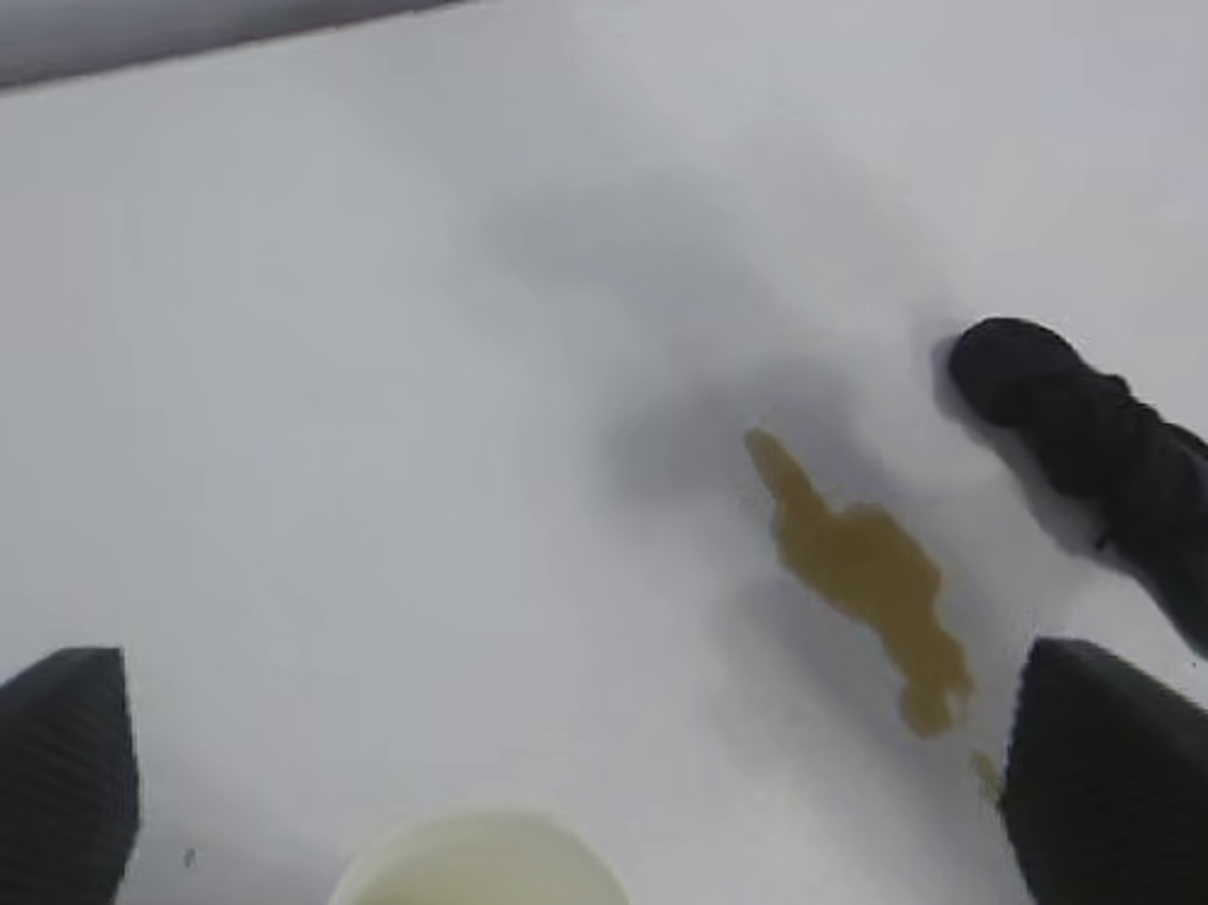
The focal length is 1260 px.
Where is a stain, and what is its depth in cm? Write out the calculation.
Location: (849, 554)
Edge pixels: (756, 429), (968, 704)
Size in the image = √((968 - 756)² + (704 - 429)²) = 347 px
Physical size ≈ 11.2 cm
Depth = focal length × physical size / size in the image = 1260 × 11.2 / 347 = 40.7 cm
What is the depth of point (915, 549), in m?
0.43
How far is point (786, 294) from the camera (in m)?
0.46
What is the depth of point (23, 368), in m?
0.35
